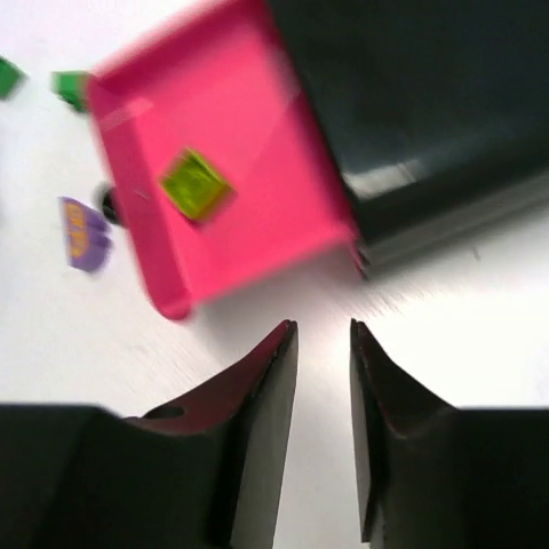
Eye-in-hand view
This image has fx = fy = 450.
If a scanner moves across this frame right to left, which of the purple lego at [88, 243] or the green lego at [193, 185] gets scanned earlier?
the green lego
If the green lego at [193, 185] were removed, would the number of items to the right of the gripper, from the camera's view, go down?
no
In a 180-degree rotated copy of this photo, is the gripper to the right of the purple lego at [88, 243]?
no
